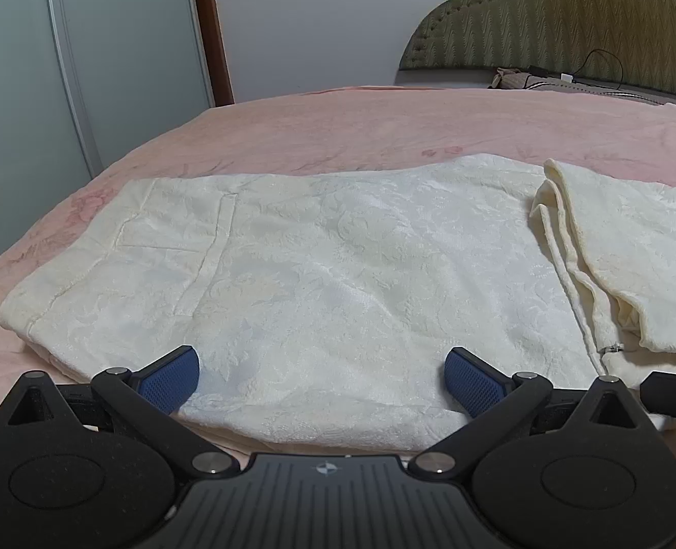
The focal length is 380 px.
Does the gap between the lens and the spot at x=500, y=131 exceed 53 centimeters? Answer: No
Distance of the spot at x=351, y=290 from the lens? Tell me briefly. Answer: Looks like 16.0 centimeters.
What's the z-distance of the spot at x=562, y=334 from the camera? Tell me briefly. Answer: It's roughly 13.1 centimeters from the lens.
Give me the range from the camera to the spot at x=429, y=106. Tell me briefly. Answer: Its depth is about 49.1 centimeters.
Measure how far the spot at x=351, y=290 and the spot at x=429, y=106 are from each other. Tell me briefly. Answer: It's about 42.9 centimeters.
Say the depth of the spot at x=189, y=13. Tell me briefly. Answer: I'd say 108.1 centimeters.
